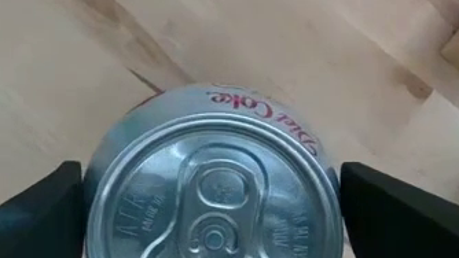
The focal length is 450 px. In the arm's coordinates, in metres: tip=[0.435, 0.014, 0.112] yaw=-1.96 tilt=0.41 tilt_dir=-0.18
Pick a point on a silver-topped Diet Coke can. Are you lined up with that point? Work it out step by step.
Silver-topped Diet Coke can: pixel (215, 229)
Going straight down, the gripper lands at: (227, 184)
Error right in the picture ≈ -0.003 m
Error up in the picture ≈ -0.008 m
Picture right, in the arm's axes = (cos(yaw), sin(yaw)) = (cos(-1.96), sin(-1.96)) = (-0.379, -0.925)
Picture up, in the arm's axes = (-sin(yaw), cos(yaw)) = (0.925, -0.379)
Move = error right × picture right + error up × picture up = -0.003 × (-0.379, -0.925) + (-0.008) × (0.925, -0.379) = (-0.006, 0.006) m
Target = tip + move = (0.435, 0.014) + (-0.006, 0.006) = (0.429, 0.020) m
Length of the move = √((-0.006)² + 0.006²) = 0.008 m
Lined up (within 0.02 m)? 0.008 < 0.02, so yes
